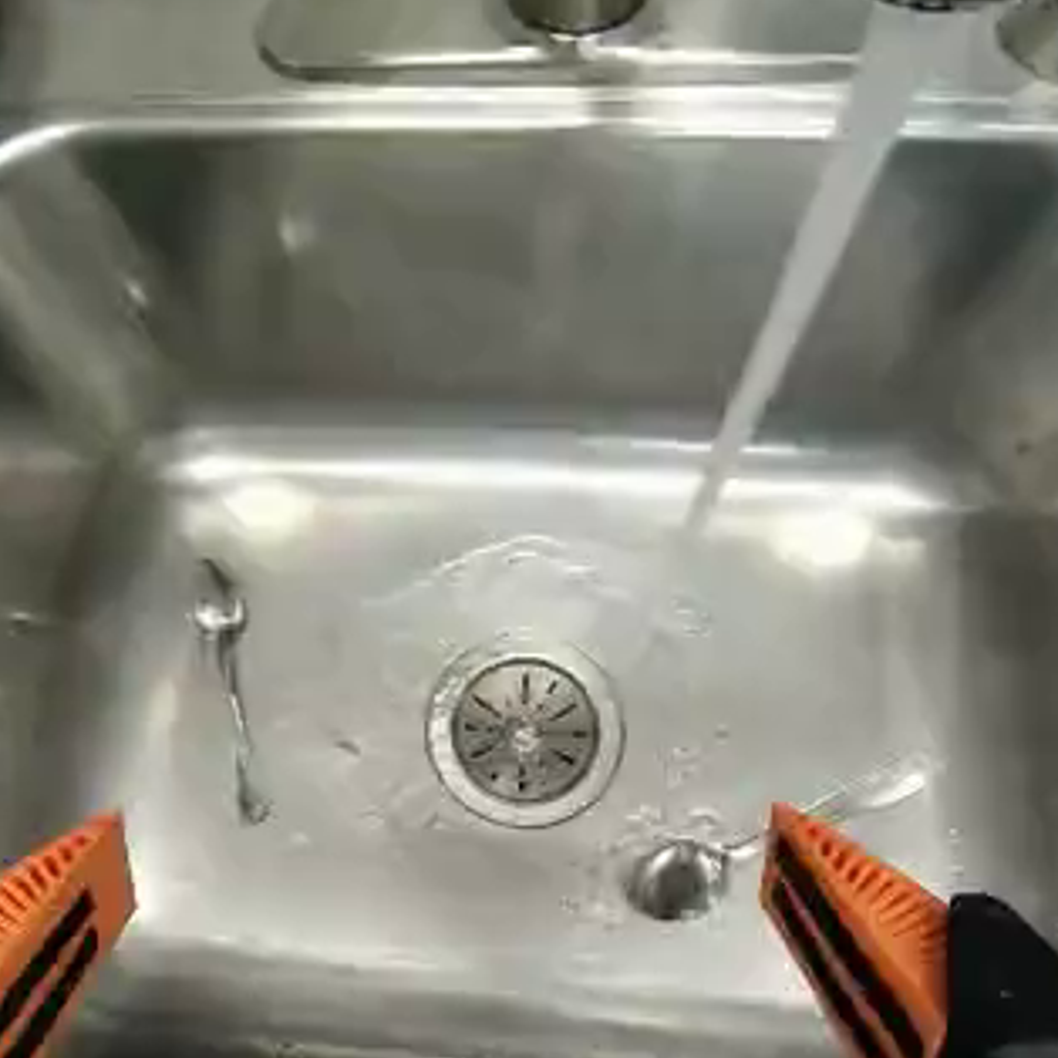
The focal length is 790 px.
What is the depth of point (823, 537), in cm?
43.2
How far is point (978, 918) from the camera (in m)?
0.125
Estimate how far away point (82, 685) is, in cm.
42.2
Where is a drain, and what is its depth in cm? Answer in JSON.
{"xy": [523, 732], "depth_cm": 44.7}
